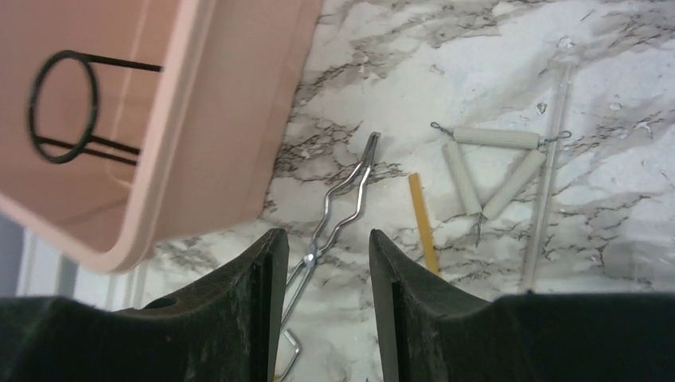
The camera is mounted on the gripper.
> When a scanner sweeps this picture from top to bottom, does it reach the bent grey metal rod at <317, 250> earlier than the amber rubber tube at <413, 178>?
no
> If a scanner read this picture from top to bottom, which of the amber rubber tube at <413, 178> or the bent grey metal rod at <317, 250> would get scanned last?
the bent grey metal rod
